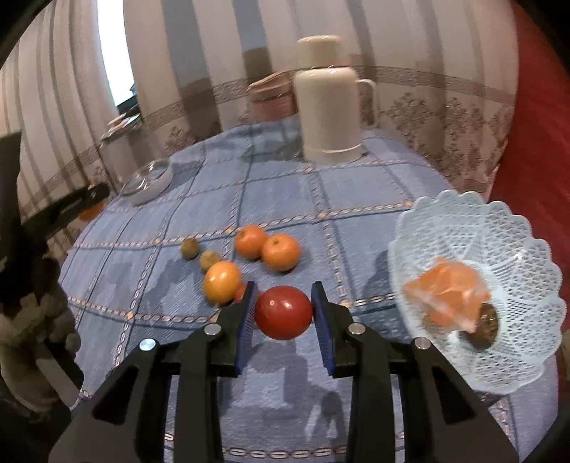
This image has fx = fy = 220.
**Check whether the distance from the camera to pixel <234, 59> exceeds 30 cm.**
Yes.

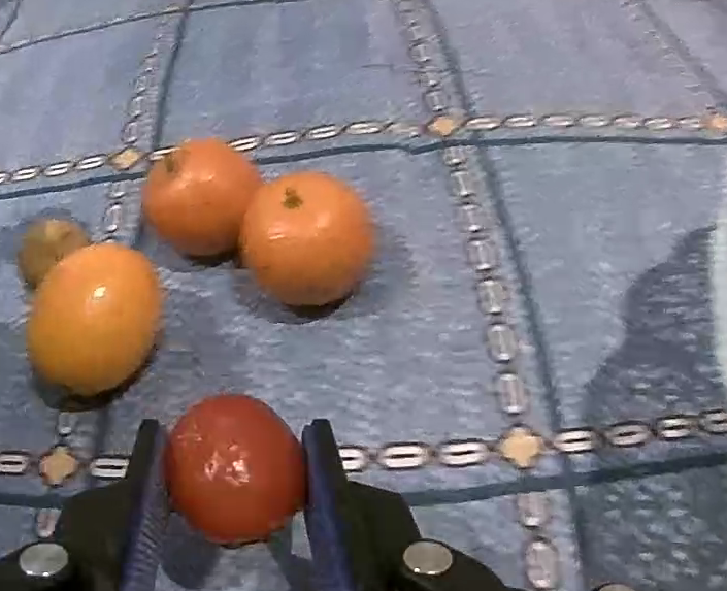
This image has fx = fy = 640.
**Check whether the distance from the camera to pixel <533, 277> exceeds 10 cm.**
Yes.

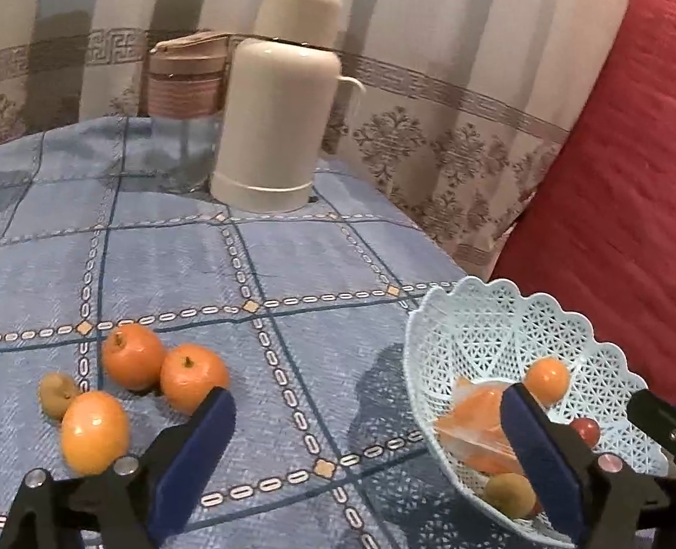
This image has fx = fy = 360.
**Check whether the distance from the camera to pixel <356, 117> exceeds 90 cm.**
No.

